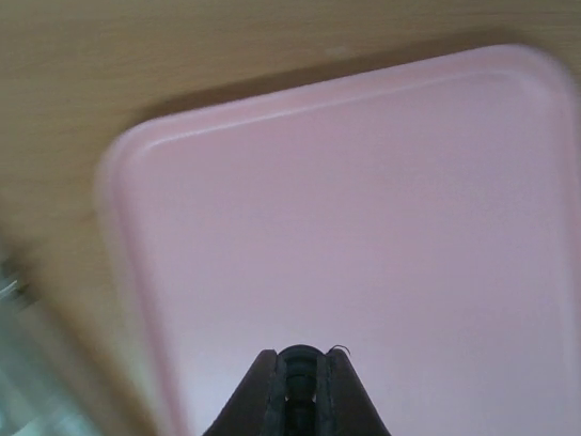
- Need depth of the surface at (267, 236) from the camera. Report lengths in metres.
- The surface at (267, 236) sits about 0.210 metres away.
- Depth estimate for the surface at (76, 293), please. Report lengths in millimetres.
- Close to 225 millimetres.
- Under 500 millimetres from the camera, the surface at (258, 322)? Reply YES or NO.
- YES
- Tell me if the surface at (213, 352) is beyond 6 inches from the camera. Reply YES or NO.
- YES
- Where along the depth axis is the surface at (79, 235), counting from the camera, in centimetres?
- It's 22.1 centimetres away.
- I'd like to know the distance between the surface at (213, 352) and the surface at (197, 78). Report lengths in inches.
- Best guess: 5.5 inches.
